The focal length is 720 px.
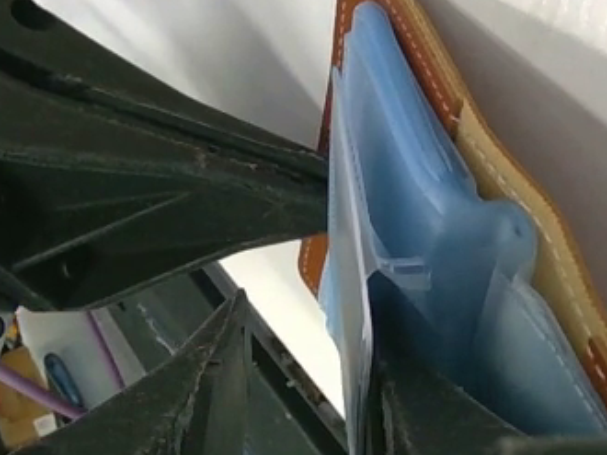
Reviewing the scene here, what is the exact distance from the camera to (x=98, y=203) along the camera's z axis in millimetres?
171

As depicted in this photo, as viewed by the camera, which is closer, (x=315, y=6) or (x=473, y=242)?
(x=473, y=242)

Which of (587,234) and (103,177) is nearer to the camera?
(587,234)

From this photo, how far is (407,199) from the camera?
124mm

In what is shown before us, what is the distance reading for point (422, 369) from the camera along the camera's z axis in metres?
0.10

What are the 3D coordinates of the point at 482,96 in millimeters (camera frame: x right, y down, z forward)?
(34, -25, 134)

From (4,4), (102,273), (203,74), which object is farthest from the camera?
(203,74)

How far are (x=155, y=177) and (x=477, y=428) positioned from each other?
0.330ft

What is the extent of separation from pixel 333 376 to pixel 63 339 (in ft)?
1.65

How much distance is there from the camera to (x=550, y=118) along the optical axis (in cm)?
12.3

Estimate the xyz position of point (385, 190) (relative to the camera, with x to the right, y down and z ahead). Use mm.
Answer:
(15, -7, 131)

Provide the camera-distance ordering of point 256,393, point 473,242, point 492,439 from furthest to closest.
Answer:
point 256,393 > point 473,242 > point 492,439

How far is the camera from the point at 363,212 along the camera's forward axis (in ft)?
0.43

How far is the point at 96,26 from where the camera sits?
1.023ft

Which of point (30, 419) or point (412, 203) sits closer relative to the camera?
point (412, 203)

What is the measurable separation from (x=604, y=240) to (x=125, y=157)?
0.10 metres

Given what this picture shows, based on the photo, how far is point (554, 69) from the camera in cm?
11.9

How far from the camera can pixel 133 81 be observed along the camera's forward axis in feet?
0.52

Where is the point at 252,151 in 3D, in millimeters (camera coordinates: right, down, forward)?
(-11, -17, 164)

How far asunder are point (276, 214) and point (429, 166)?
59 millimetres

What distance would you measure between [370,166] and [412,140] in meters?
0.01

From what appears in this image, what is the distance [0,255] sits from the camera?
16.9 cm

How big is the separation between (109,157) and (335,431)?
153mm
